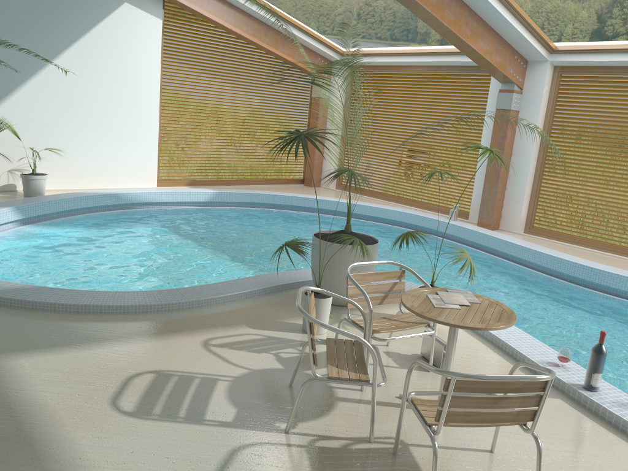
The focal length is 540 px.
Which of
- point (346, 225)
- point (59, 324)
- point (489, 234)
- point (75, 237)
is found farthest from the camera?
point (489, 234)

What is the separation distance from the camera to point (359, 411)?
11.2 ft

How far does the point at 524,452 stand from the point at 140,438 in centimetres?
217

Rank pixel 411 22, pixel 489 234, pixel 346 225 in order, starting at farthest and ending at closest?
pixel 411 22
pixel 489 234
pixel 346 225

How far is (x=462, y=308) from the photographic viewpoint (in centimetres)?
333

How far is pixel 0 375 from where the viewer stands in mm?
3440

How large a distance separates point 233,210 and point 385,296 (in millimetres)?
7200

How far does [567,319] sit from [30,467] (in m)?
5.72

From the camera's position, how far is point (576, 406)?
12.3 feet

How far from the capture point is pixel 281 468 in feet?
9.21

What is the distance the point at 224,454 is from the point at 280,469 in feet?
1.03

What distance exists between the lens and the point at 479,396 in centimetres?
255

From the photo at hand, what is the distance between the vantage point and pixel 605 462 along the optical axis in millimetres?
3134

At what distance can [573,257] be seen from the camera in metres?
8.12

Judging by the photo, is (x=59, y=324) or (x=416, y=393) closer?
(x=416, y=393)

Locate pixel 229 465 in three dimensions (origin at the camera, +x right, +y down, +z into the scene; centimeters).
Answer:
(-43, 118, 279)

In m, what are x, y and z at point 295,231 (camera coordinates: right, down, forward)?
(-0.32, -0.07, 9.62)

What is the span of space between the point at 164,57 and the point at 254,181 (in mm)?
3414

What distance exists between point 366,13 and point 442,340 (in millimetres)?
15734

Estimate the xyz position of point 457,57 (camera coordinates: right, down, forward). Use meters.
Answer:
(2.81, -3.48, 10.63)

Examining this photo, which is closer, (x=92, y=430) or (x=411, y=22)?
(x=92, y=430)

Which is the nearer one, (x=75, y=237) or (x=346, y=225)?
(x=346, y=225)

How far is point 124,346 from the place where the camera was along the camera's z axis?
4003 mm
